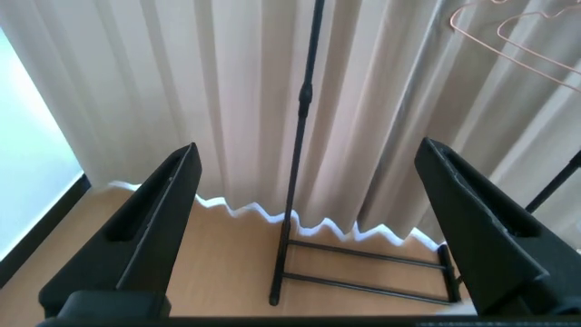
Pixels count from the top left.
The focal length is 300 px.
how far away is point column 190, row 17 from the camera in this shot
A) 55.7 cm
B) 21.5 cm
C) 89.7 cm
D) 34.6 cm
C
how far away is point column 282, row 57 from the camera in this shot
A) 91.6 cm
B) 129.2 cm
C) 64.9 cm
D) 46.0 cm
A
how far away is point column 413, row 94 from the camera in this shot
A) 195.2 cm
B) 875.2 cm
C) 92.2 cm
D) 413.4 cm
C
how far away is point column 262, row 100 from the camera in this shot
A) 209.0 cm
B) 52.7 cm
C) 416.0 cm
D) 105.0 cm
D
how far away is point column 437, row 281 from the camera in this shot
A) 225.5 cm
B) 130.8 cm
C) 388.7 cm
B
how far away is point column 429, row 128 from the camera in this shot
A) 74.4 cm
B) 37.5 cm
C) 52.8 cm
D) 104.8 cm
D
